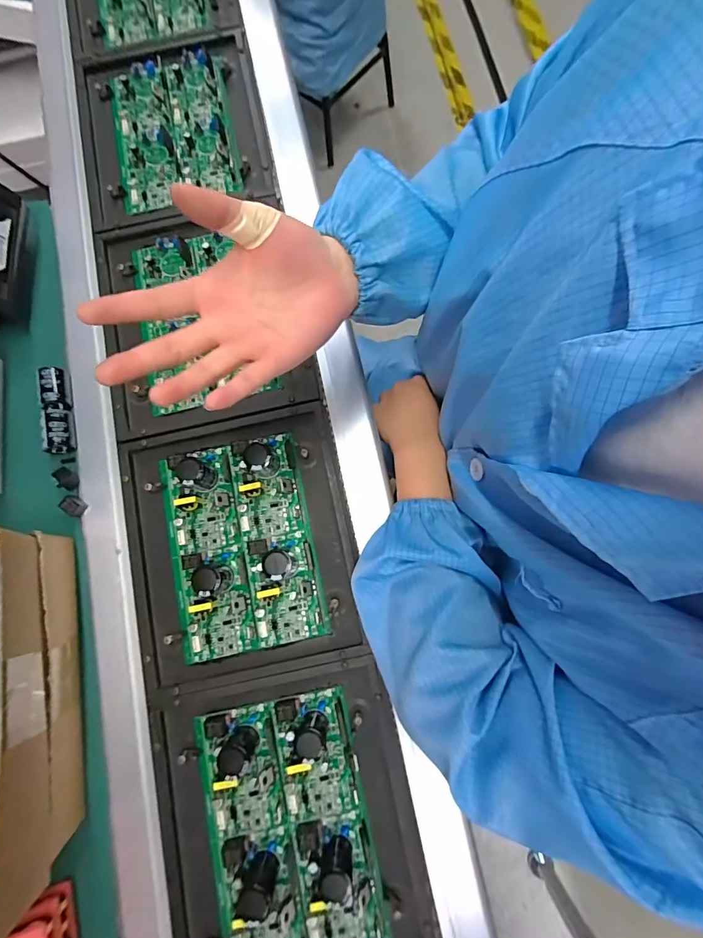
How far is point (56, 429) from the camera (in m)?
0.423
